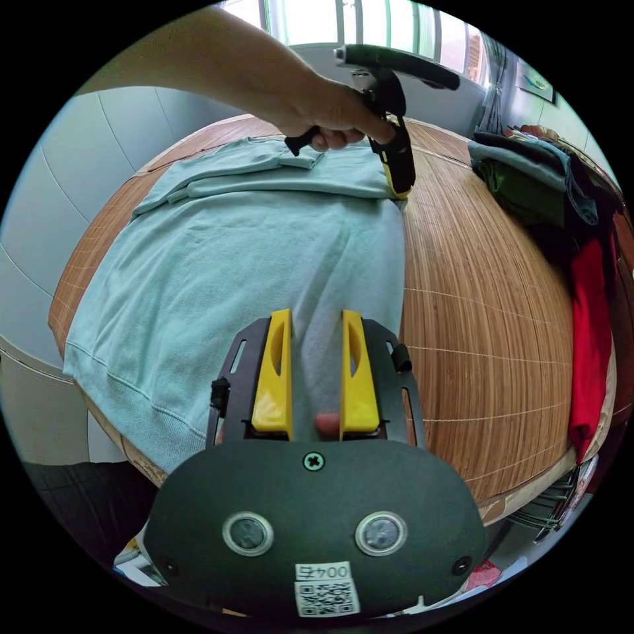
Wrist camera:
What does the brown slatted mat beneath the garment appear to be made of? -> Bamboo or a similar wood
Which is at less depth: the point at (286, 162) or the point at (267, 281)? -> The point at (267, 281).
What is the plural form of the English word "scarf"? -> The plural form of "scarf" is "scarves", although "scarfs" is also accepted.
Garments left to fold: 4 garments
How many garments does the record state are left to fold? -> The record states that 4 garments are left to fold.
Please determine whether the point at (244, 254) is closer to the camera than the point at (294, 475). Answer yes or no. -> No.
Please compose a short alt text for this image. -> A fisheye view shows a gripper with yellow jaws above a pale blue-green garment as a hand holds a second device.
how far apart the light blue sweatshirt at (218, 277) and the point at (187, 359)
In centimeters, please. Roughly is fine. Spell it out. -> Ten centimetres.
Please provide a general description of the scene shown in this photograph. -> A pale blue-green garment is spread out on a surface covered with a brown slatted mat, and a person's arm reaches across it holding a black and yellow device. A dark gripper with yellow jaws occupies the foreground, and further clothing lies along the right side. Bright windows are visible in the background.
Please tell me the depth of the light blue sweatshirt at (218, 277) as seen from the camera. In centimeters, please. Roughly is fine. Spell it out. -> Nineteen centimetres.
